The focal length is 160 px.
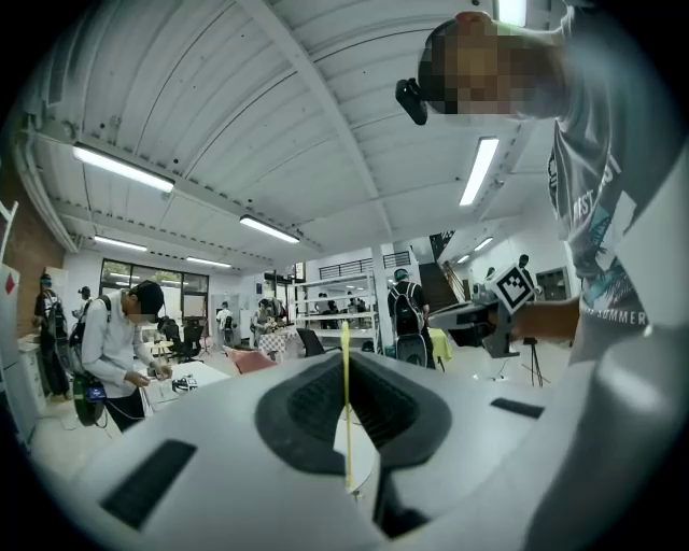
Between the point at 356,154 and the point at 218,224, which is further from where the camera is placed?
the point at 218,224

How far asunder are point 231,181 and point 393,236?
121.56 inches

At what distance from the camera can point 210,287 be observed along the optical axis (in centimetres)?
398.3

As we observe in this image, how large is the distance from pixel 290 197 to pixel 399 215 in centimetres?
200.3

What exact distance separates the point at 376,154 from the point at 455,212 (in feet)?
7.65

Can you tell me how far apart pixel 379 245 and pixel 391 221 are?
2.110 ft

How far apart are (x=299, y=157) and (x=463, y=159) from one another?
1.96 metres

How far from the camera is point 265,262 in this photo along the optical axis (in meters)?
4.51

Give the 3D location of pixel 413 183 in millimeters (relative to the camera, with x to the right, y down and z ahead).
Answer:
(969, -1299, 2018)

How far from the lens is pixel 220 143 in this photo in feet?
3.49

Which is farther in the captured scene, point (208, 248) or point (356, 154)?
point (208, 248)

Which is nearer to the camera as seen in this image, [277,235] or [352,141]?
[352,141]

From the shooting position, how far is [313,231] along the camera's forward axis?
10.756 ft

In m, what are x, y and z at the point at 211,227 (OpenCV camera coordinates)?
(-2.437, -0.879, 2.431)

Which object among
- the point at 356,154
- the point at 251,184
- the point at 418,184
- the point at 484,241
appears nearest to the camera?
the point at 356,154

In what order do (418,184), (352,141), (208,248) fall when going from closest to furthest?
1. (352,141)
2. (418,184)
3. (208,248)

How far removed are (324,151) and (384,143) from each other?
0.62 metres

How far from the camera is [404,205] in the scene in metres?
2.56

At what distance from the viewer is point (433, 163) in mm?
1619

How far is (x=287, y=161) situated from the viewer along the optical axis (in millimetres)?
1502

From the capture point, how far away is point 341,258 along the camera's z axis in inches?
196.09

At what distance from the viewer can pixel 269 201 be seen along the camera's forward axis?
6.947 feet

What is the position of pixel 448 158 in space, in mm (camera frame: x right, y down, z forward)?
(1245, -1412, 1521)
